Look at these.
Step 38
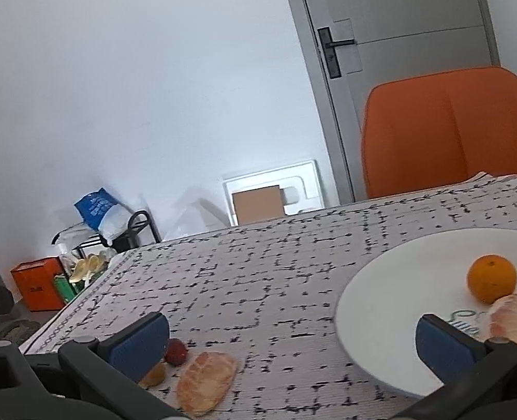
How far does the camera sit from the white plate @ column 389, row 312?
Around 29.6 cm.
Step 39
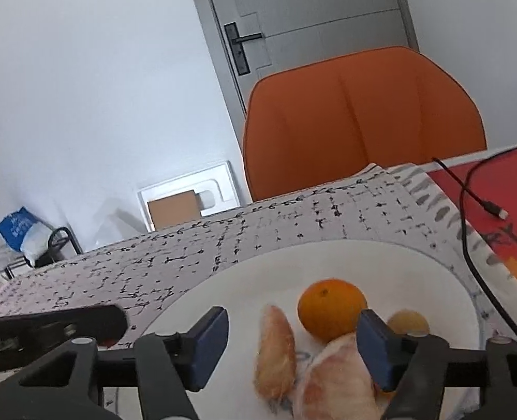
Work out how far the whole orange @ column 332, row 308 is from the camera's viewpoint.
Around 21.9 cm.
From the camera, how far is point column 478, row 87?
Around 110.9 cm.
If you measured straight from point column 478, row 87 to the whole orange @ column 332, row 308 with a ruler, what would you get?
Around 122.6 cm.
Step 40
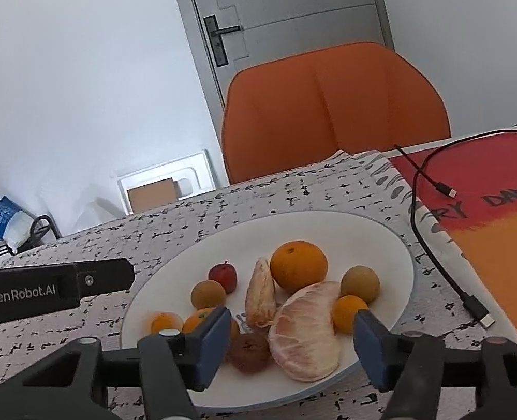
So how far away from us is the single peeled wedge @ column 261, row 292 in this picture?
Around 25.1 cm.
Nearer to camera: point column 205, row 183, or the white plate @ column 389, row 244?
The white plate @ column 389, row 244.
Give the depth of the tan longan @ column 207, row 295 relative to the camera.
Around 29.2 cm.
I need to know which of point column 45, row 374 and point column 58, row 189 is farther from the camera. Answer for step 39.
Point column 58, row 189.
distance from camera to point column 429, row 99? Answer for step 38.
Around 76.3 cm.
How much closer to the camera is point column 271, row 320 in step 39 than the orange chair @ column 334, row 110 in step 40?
59.3 cm.
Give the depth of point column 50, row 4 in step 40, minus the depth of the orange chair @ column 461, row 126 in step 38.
72.8 cm.
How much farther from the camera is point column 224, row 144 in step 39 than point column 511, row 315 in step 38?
151.3 cm.
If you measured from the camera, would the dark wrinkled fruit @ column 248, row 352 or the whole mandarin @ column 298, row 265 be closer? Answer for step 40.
The dark wrinkled fruit.
